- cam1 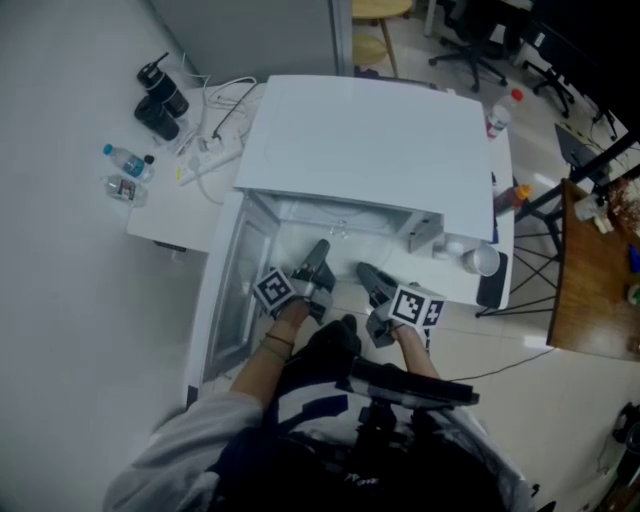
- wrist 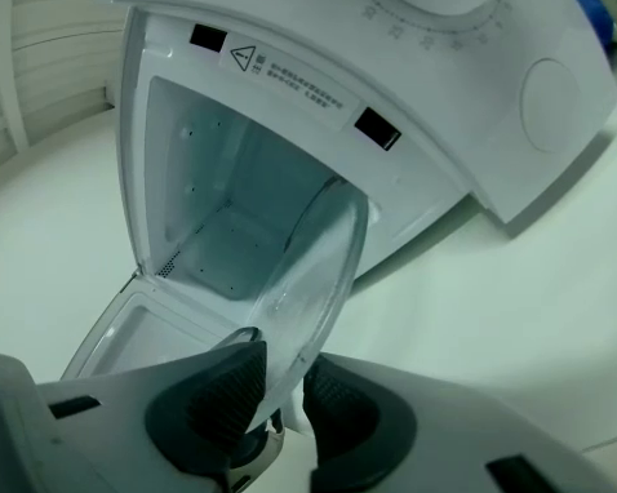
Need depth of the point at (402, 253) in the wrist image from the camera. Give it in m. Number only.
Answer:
0.160
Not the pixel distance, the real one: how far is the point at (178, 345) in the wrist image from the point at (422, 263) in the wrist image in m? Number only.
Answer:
0.328
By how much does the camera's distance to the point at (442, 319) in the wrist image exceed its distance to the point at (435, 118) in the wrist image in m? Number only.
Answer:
0.029
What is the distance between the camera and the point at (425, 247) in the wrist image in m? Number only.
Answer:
0.139
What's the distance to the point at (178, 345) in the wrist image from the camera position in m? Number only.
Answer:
0.240
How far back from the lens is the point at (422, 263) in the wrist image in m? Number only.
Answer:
0.133
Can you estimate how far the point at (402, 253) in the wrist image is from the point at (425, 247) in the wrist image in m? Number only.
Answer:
0.023
